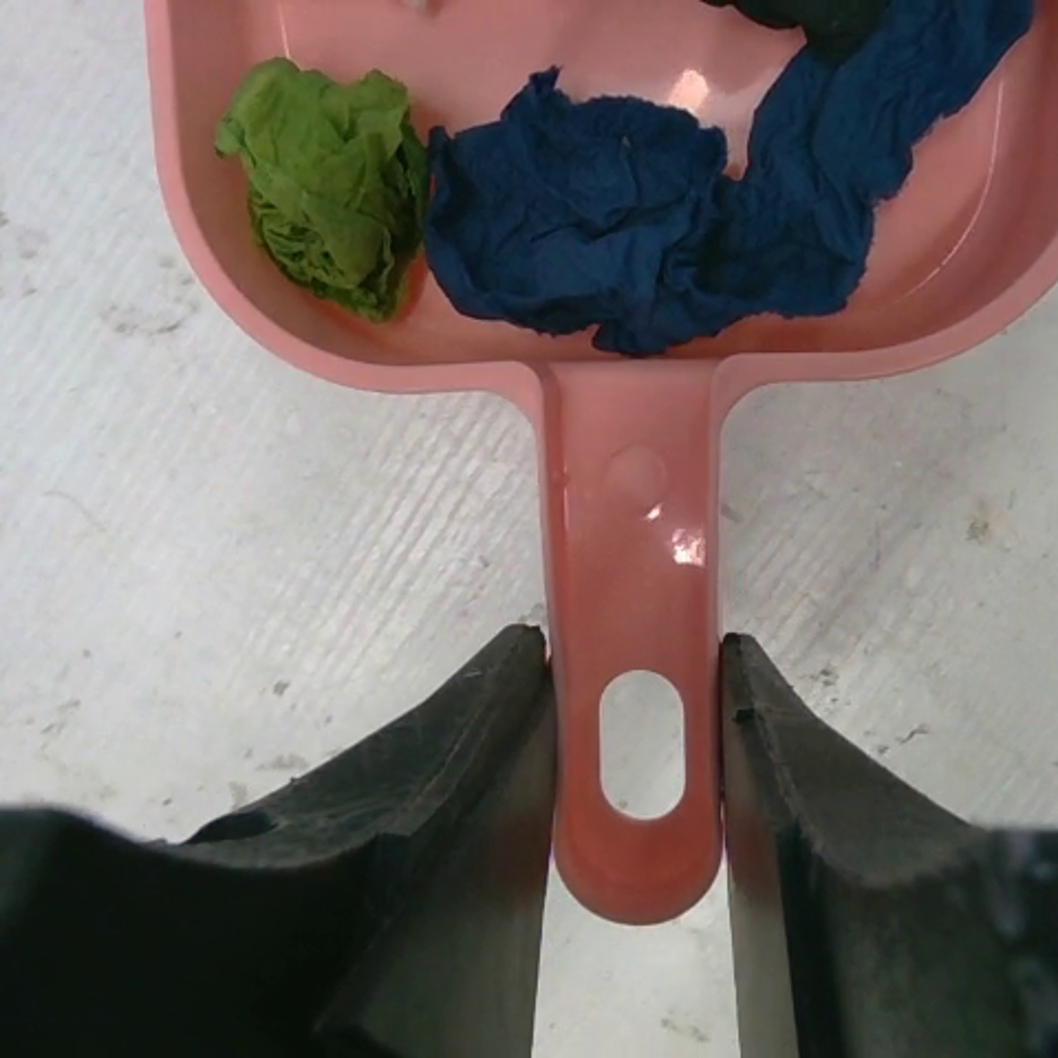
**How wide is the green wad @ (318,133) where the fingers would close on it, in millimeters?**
26 millimeters.

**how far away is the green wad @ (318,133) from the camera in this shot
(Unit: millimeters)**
139 millimeters.

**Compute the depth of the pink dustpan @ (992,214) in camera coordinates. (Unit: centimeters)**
14.6 centimeters.

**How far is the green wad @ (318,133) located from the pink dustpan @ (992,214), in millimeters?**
102 millimeters.

